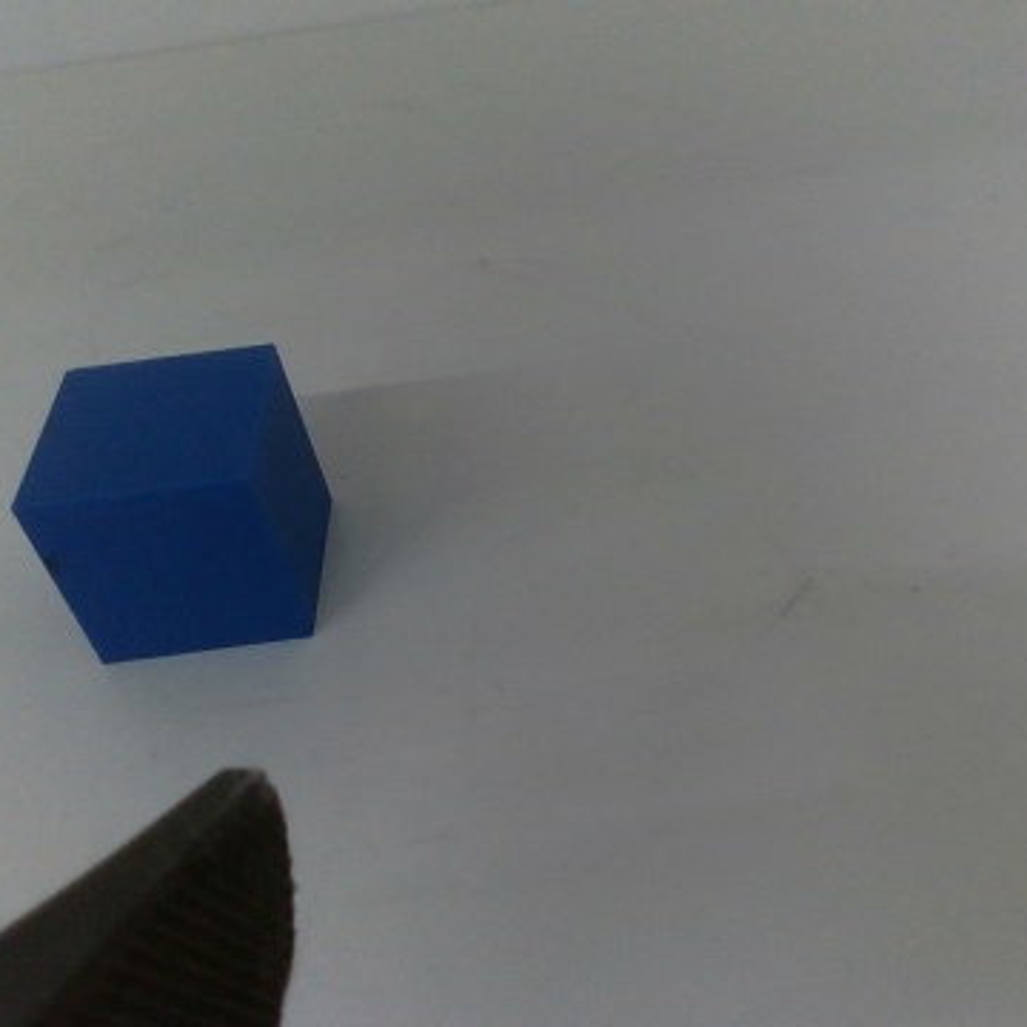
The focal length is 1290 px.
A gripper closing on the blue cube needs an opening of about 3.0 in.
